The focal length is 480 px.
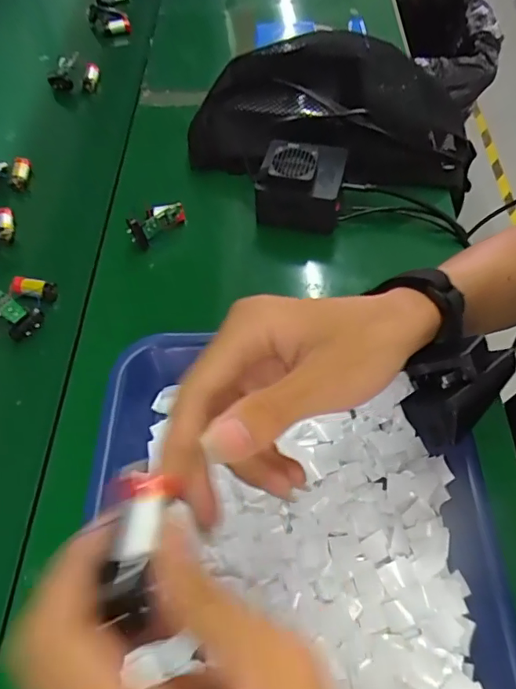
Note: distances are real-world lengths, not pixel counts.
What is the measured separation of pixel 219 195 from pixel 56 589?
0.444 meters

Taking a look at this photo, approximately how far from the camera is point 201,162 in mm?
503

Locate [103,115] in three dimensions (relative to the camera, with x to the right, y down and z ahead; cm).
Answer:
(-19.8, -29.2, 61.5)

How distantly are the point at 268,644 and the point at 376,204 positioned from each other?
402mm

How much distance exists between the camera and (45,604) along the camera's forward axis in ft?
0.432

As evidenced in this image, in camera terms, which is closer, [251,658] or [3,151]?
[251,658]

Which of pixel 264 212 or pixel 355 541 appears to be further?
pixel 264 212

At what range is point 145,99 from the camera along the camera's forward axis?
0.593m

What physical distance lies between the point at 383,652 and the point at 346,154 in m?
0.400

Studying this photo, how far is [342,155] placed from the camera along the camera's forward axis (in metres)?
0.457

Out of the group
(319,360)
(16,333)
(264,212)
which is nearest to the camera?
(319,360)

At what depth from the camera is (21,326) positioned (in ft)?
1.337

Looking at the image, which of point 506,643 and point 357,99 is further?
point 357,99

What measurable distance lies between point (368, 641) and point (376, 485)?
9.4 cm

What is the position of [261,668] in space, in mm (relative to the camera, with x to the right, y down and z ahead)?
(1, 94, 140)

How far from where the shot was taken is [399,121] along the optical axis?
63.6cm

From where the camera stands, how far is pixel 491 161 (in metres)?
1.719

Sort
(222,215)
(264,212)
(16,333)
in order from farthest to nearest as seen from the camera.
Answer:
(222,215) > (264,212) > (16,333)

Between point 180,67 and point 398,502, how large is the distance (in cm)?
68.8

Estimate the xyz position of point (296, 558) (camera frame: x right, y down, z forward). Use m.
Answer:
(0.024, 0.135, 0.305)

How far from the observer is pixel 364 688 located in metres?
0.267

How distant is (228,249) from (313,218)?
0.134 m

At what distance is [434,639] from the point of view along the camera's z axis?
276 millimetres
